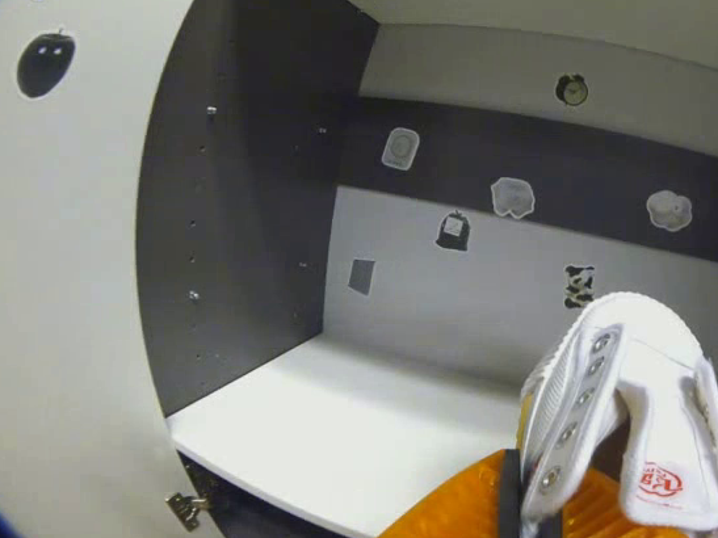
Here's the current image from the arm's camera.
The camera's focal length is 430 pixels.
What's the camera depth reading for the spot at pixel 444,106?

0.412 m

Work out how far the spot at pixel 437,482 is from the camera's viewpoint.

0.280 m

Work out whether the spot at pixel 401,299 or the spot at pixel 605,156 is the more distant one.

the spot at pixel 401,299

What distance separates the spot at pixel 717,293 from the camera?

0.299 m

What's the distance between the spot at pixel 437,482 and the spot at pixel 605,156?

0.364 m

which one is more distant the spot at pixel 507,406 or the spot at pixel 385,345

the spot at pixel 385,345

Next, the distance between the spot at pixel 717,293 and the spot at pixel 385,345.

0.384 m

